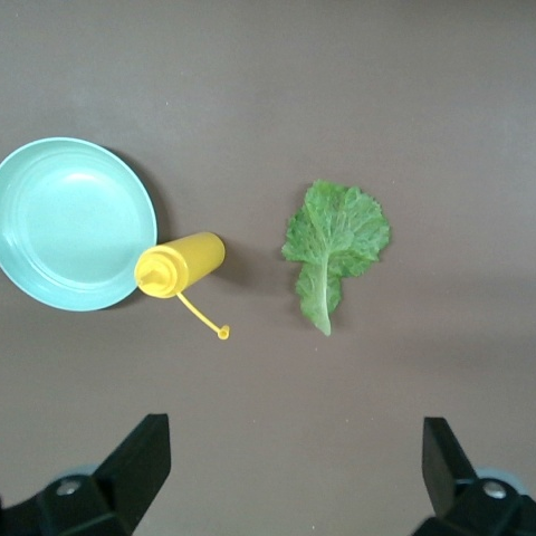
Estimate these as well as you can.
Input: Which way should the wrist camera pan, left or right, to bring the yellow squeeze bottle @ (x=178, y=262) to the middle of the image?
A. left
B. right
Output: A. left
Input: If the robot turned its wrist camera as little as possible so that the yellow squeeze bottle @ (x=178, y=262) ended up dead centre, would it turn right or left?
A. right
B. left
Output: B. left
